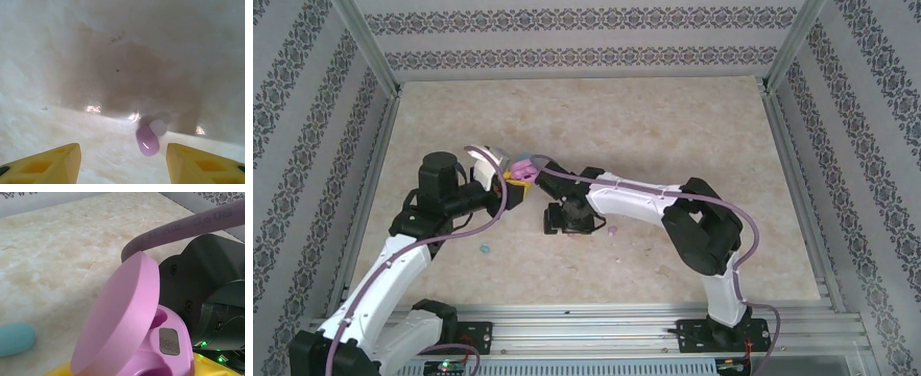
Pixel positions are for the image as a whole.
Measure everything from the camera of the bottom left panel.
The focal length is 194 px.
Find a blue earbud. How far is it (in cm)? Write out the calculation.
Position in the image: (11, 339)
Edge pixels: (7, 324), (14, 354)
Span in the image = √((14 − 7)² + (354 − 324)²) = 31 px
Physical span ≈ 4.5 cm
Depth = focal length × physical span / span in the image = 194 × 4.5 / 31 = 28.2 cm
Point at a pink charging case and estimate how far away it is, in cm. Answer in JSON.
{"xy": [150, 372], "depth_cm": 7.5}
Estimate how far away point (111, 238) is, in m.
0.510
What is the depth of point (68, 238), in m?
0.475
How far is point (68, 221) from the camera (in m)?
0.518
